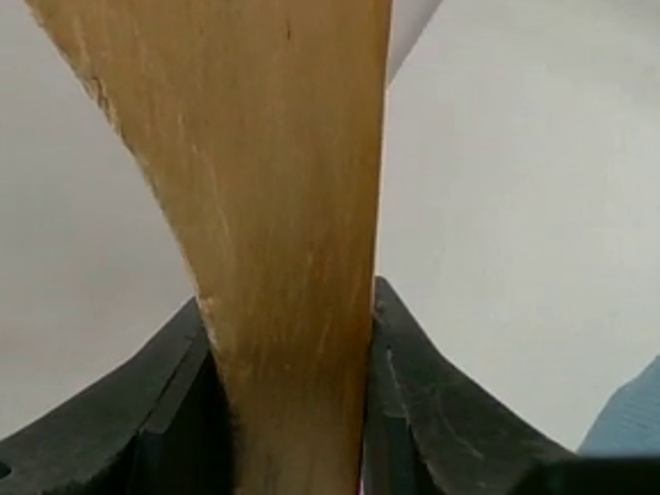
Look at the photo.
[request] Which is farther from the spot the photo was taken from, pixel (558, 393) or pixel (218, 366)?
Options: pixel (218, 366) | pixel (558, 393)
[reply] pixel (558, 393)
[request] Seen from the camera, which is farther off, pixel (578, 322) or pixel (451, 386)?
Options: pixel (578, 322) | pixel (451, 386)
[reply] pixel (578, 322)
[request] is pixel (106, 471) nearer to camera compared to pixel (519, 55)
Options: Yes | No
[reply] Yes
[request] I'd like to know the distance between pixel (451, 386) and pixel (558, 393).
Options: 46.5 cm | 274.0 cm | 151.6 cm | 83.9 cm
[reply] 46.5 cm
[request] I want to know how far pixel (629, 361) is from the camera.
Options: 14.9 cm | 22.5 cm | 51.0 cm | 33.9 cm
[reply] 51.0 cm
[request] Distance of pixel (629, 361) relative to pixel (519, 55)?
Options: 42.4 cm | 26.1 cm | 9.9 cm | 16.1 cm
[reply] 26.1 cm
